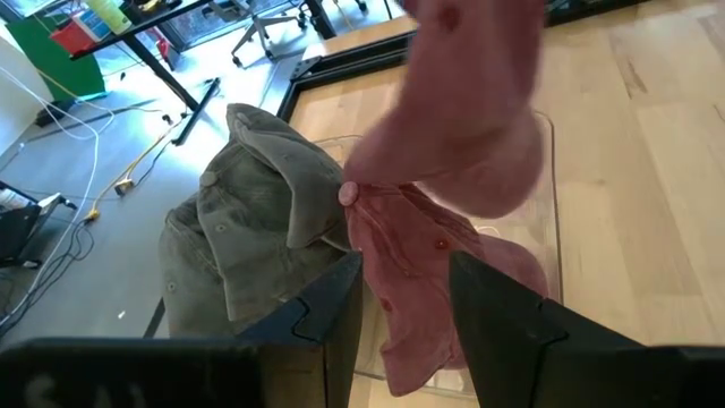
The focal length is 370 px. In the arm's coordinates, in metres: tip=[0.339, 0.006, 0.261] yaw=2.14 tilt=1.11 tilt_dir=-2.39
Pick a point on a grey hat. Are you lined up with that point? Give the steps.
Grey hat: pixel (250, 215)
Going straight down, the gripper lands: below the picture
Offset right in the picture ≈ -0.151 m
Offset up in the picture ≈ 0.144 m
Picture right, in the arm's axes = (cos(yaw), sin(yaw)) = (cos(2.14), sin(2.14)) = (-0.539, 0.842)
Picture up, in the arm's axes = (-sin(yaw), cos(yaw)) = (-0.842, -0.539)
Move = offset right × picture right + offset up × picture up = -0.151 × (-0.539, 0.842) + 0.144 × (-0.842, -0.539) = (-0.040, -0.205) m
New position = tip + move = (0.339, 0.006) + (-0.040, -0.205) = (0.299, -0.199) m
Length of the move = √((-0.040)² + (-0.205)²) = 0.209 m
Lined up (within 0.02 m)? 0.209 ≥ 0.02, so no
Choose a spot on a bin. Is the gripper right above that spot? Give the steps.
Bin: pixel (540, 220)
Going straight down, the gripper lands: below the picture
Offset right in the picture ≈ 0.094 m
Offset up in the picture ≈ 0.191 m
Picture right, in the arm's axes = (cos(yaw), sin(yaw)) = (cos(2.14), sin(2.14)) = (-0.539, 0.842)
Picture up, in the arm's axes = (-sin(yaw), cos(yaw)) = (-0.842, -0.539)
Move = offset right × picture right + offset up × picture up = 0.094 × (-0.539, 0.842) + 0.191 × (-0.842, -0.539) = (-0.211, -0.024) m
New position = tip + move = (0.339, 0.006) + (-0.211, -0.024) = (0.128, -0.018) m
Length of the move = √((-0.211)² + (-0.024)²) = 0.212 m
Lined up (within 0.02 m)? 0.212 ≥ 0.02, so no
